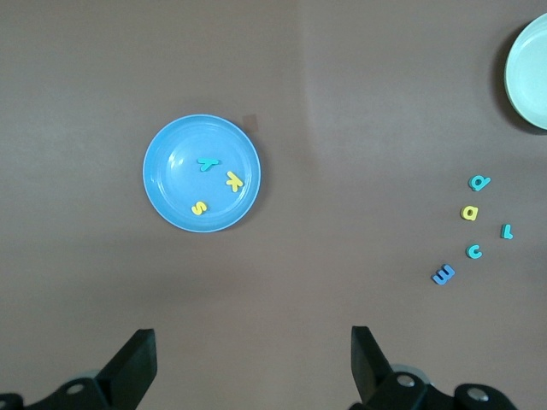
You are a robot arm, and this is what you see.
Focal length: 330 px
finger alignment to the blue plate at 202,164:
11.8cm left and 10.3cm up.
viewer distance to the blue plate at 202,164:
57.2cm.
